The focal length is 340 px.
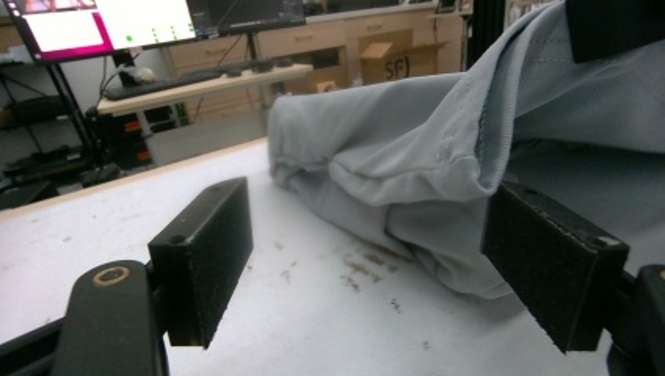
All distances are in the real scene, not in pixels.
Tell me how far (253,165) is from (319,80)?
241.5 cm

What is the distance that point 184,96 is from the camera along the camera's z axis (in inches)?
47.95

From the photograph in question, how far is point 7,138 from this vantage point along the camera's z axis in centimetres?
237.8

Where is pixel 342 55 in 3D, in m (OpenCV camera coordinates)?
(0.072, -1.068, 2.711)

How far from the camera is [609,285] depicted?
6.3 centimetres

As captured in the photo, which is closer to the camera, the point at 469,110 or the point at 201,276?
the point at 201,276

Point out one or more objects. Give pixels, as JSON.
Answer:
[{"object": "cloth", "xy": [406, 141]}]

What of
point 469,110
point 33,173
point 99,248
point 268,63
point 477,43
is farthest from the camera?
point 33,173

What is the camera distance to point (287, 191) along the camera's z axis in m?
0.281

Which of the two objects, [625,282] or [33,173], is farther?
[33,173]

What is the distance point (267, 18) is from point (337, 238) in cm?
164.3

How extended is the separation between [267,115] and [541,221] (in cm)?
180.3

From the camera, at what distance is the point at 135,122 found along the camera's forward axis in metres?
2.426

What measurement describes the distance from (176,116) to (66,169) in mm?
808

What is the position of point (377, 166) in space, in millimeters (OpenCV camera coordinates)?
(21, -11, 166)

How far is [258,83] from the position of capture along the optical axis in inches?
52.25

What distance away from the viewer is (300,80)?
251.6 centimetres

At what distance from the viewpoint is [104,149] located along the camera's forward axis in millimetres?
2416
